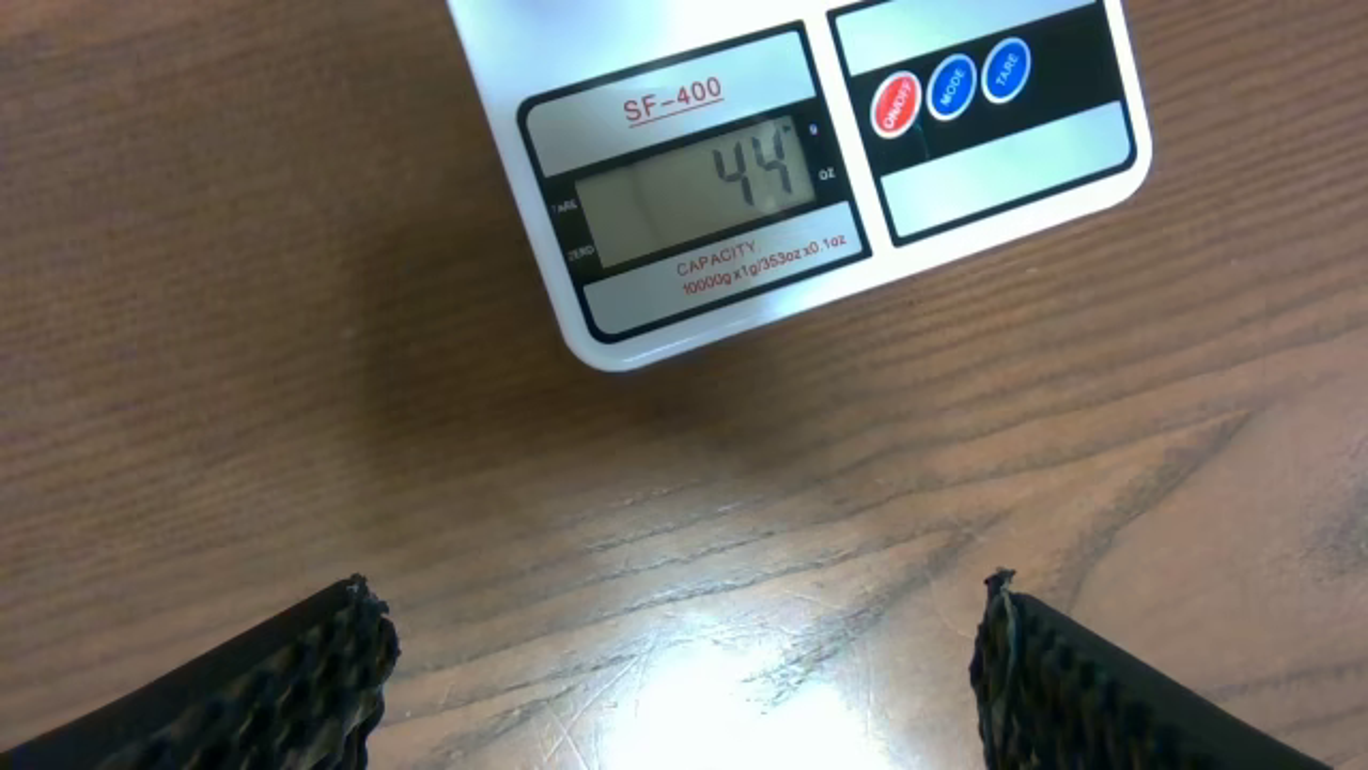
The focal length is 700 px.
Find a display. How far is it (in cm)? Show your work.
Location: (734, 178)
Edge pixels: (588, 226), (803, 155)
Size in the image = sqrt((803 - 588)^2 + (226 - 155)^2) = 226 px
Real size: about 5.1 cm
Depth = focal length * real size / size in the image = 700 * 5.1 / 226 = 15.8 cm
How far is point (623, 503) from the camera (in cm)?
16.6
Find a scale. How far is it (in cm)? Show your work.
Location: (776, 150)
Edge pixels: (511, 185), (1138, 185)
Size in the image = 1138 - 511 = 627 px
Real size: about 15.0 cm
Depth = focal length * real size / size in the image = 700 * 15.0 / 627 = 16.7 cm
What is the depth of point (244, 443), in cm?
15.7
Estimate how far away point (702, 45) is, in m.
0.150
